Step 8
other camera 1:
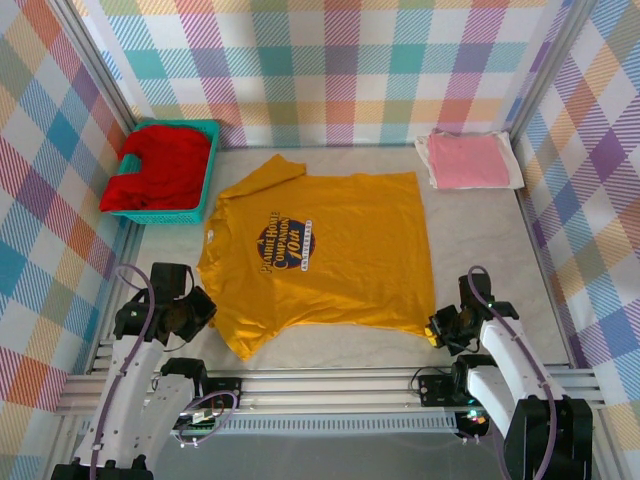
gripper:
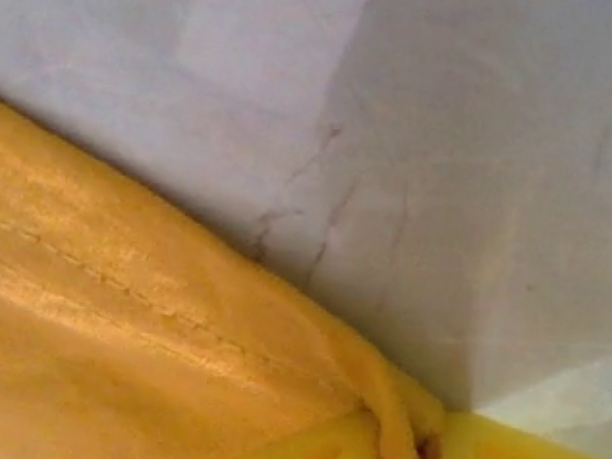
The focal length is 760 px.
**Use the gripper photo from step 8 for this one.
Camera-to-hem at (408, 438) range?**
7.8 cm.

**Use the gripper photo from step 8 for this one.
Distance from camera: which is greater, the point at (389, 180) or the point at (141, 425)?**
The point at (141, 425).

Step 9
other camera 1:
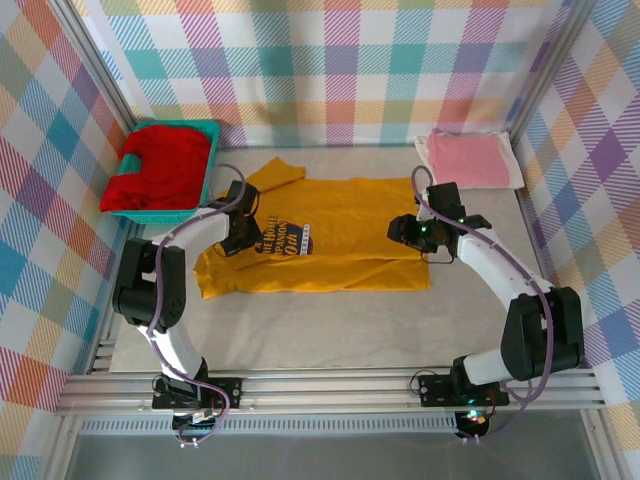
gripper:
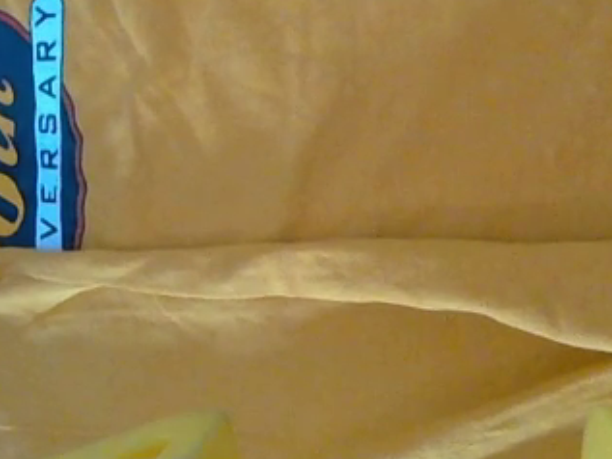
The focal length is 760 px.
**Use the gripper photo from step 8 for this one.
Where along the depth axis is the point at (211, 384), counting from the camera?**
8.7 cm.

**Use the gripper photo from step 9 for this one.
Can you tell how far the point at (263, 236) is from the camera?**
26.1 cm.

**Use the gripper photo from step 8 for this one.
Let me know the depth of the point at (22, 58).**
7.1 cm.

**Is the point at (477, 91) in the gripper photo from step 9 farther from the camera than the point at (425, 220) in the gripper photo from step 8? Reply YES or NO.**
YES.

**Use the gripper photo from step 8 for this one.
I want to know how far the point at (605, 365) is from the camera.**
7.2 cm.

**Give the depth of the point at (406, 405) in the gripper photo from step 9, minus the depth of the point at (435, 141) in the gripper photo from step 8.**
17.0 cm.

